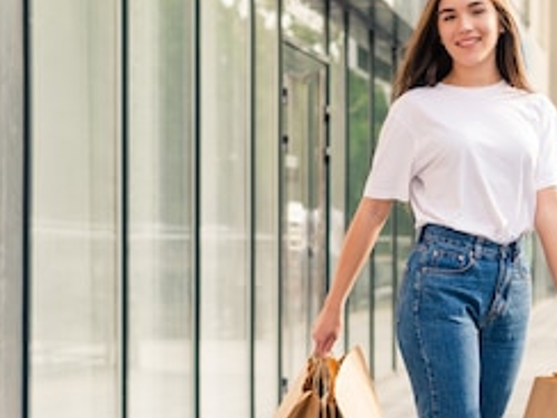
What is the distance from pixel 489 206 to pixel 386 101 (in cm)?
1219

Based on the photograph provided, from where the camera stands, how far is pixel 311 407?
201 inches

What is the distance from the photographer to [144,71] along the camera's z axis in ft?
28.6

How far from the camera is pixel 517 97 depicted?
16.9 feet

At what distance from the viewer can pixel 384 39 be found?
1691cm

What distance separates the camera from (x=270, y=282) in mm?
11517

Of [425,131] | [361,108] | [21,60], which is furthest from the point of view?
[361,108]

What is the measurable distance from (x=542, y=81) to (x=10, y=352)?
2506 cm

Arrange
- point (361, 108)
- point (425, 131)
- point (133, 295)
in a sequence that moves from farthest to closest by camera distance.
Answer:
point (361, 108) → point (133, 295) → point (425, 131)

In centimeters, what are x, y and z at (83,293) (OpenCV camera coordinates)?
(-80, 35, 782)

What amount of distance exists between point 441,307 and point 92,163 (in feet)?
10.8

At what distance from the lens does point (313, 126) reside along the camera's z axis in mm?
13187

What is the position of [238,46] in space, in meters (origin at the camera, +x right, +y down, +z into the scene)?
(-0.22, -0.90, 10.61)

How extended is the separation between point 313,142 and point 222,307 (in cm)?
314

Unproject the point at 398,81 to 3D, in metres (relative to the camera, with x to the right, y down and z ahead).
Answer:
(0.33, -0.35, 5.27)

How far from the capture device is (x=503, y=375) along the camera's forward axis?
506 cm

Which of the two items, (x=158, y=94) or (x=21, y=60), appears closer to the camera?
(x=21, y=60)

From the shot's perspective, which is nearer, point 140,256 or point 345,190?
point 140,256

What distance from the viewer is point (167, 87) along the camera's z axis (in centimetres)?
912

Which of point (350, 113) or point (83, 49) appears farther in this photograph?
point (350, 113)

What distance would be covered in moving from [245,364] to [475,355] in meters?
5.90

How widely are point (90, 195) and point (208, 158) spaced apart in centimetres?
206

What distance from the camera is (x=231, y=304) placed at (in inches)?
412
